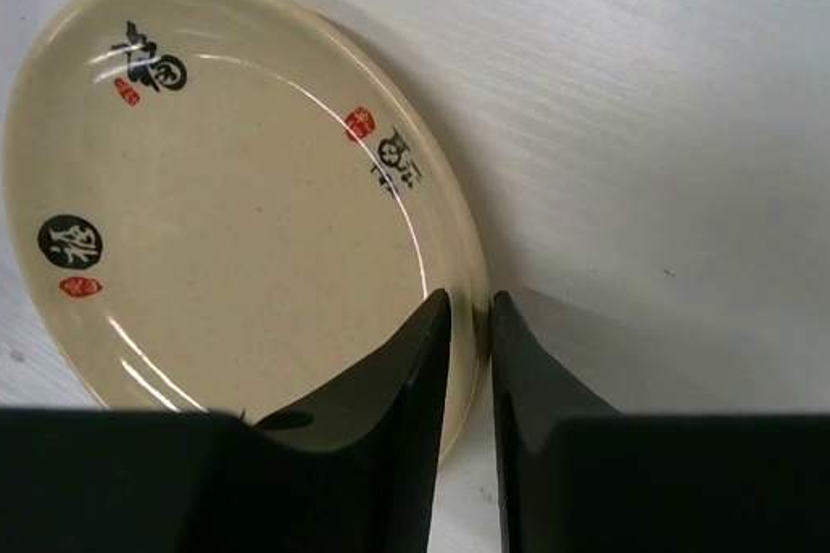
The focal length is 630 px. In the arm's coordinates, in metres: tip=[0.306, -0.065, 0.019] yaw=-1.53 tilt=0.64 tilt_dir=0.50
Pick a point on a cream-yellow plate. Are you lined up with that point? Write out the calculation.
Cream-yellow plate: pixel (223, 194)
Where the gripper would land, going straight down: (478, 296)
Error right in the picture ≈ -0.074 m
Error up in the picture ≈ 0.019 m
Picture right, in the arm's axes = (cos(yaw), sin(yaw)) = (cos(-1.53), sin(-1.53)) = (0.041, -0.999)
Picture up, in the arm's axes = (-sin(yaw), cos(yaw)) = (0.999, 0.041)
Move = error right × picture right + error up × picture up = -0.074 × (0.041, -0.999) + 0.019 × (0.999, 0.041) = (0.016, 0.075) m
New position = tip + move = (0.306, -0.065) + (0.016, 0.075) = (0.322, 0.010) m
Distance to move = √(0.016² + 0.075²) = 0.077 m
Lined up (within 0.02 m)? 0.077 ≥ 0.02, so no
